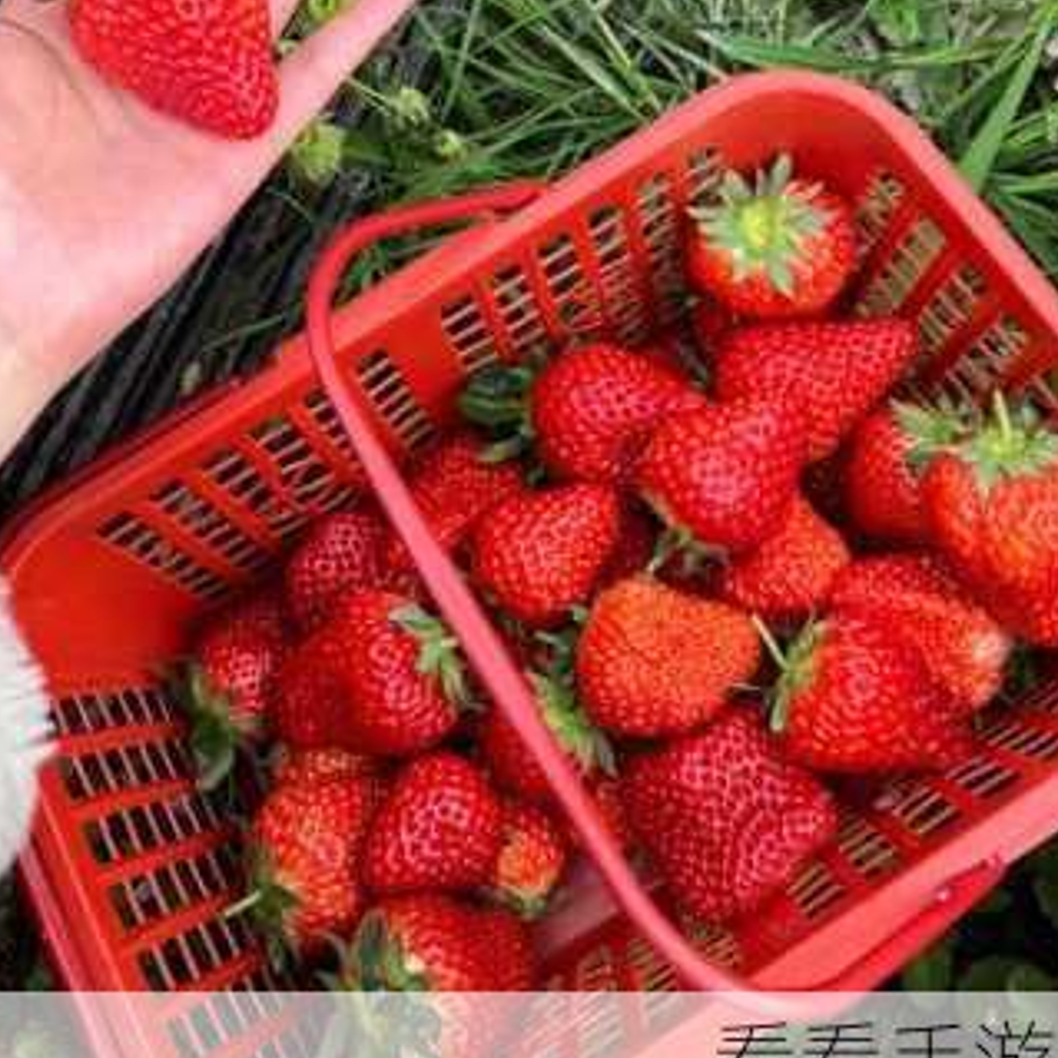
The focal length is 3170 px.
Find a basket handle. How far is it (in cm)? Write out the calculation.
Location: (505, 668)
Edges: (313, 270), (804, 1013)
Size in the image = sqrt((804 - 313)**2 + (1013 - 270)**2) = 891 px
True size ~ 20.1 cm
Depth = focal length * true size / size in the image = 3170 * 20.1 / 891 = 71.5 cm
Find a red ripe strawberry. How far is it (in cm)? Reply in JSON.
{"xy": [180, 18], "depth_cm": 72.8}
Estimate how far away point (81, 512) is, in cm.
78.2
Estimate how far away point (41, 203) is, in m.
0.760
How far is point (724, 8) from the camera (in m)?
0.940
